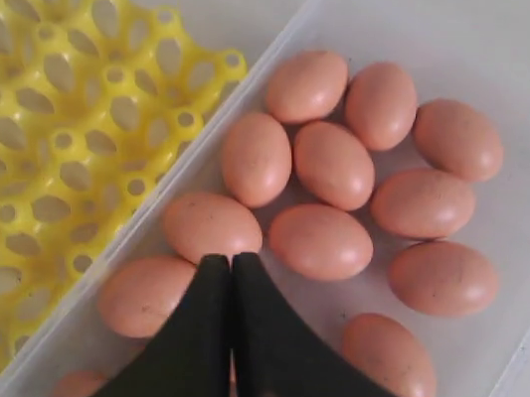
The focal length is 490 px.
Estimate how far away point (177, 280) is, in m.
0.264
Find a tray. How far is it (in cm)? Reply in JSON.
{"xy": [35, 134], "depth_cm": 28.9}
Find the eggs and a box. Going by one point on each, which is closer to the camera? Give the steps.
Eggs: at (335, 164), depth ≈ 27.4 cm
Box: at (514, 223), depth ≈ 32.3 cm
Compare the depths: 27.4 < 32.3
Closer: eggs
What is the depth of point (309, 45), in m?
0.348
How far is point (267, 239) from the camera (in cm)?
29.8
